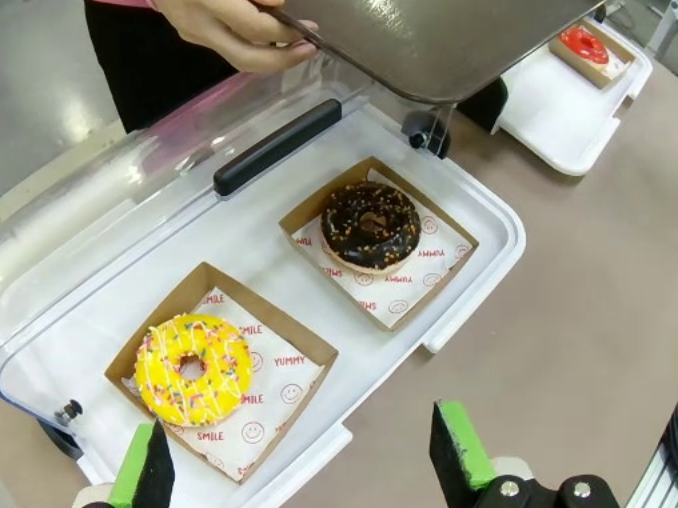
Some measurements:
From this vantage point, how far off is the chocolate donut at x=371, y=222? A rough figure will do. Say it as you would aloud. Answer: forty-four centimetres
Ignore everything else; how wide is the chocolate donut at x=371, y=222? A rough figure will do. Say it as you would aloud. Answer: nine centimetres
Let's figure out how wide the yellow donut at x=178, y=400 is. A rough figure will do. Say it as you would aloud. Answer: nine centimetres
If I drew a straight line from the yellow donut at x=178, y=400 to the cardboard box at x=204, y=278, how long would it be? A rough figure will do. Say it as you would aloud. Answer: eleven centimetres
